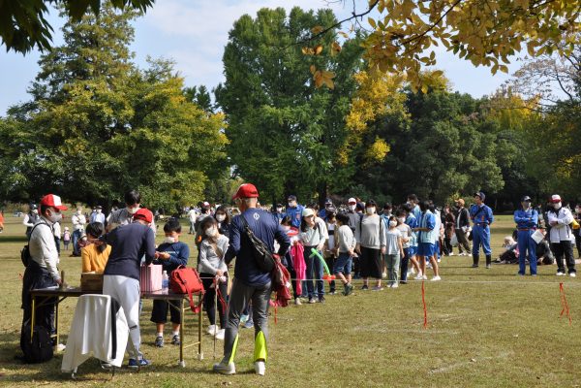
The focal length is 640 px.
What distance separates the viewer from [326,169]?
50.3m

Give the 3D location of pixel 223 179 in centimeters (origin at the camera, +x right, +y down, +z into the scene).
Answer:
(-612, -128, 5812)

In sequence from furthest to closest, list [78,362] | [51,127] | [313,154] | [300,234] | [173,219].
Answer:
[313,154], [51,127], [300,234], [173,219], [78,362]

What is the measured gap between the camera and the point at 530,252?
652 inches

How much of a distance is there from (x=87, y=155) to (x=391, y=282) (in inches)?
1202

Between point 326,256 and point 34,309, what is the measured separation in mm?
7578

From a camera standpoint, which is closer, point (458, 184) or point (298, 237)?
point (298, 237)

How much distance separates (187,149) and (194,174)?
7.53 feet

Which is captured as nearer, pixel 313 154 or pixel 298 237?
pixel 298 237

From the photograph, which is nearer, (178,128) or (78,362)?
(78,362)

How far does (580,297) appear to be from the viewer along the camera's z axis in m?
12.3

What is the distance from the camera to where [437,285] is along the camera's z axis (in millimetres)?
14570

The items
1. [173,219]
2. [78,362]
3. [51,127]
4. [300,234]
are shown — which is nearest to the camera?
[78,362]

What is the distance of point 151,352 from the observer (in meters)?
8.29

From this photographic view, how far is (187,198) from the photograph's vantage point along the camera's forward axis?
4534 cm

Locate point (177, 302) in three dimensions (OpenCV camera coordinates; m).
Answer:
(-1.62, 1.55, 9.17)

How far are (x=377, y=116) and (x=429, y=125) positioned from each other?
4.45 meters

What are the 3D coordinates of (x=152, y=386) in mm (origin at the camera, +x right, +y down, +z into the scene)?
(-1437, 2002, 6652)

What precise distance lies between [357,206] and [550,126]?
32.3 m

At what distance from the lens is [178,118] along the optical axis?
46031 mm

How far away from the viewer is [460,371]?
23.3 ft

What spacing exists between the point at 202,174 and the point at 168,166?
142 inches

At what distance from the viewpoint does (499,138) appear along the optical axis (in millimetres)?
66250
